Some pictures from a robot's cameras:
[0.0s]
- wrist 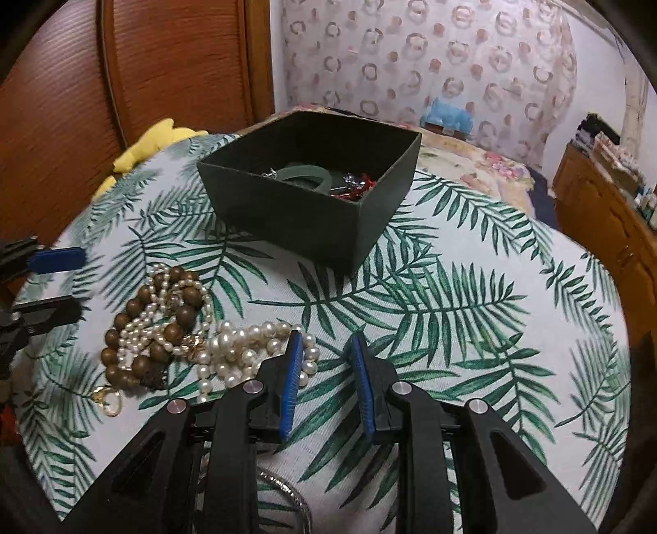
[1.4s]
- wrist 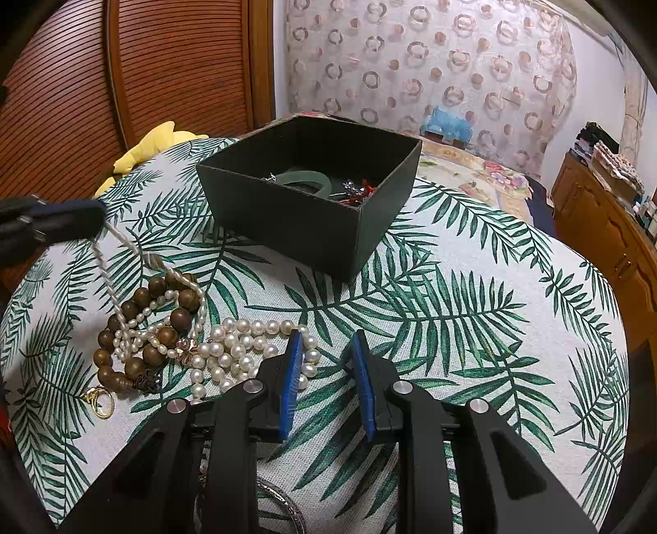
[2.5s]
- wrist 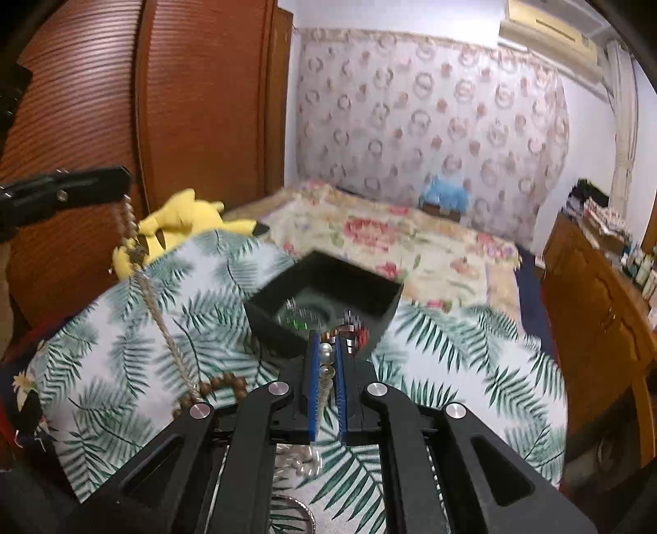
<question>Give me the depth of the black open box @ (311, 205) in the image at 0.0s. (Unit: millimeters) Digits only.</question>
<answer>126</answer>
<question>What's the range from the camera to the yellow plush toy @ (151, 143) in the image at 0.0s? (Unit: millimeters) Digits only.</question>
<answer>491</answer>
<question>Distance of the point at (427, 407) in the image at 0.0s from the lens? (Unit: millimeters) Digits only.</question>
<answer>67</answer>
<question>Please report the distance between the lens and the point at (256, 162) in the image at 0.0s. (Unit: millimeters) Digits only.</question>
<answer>203</answer>
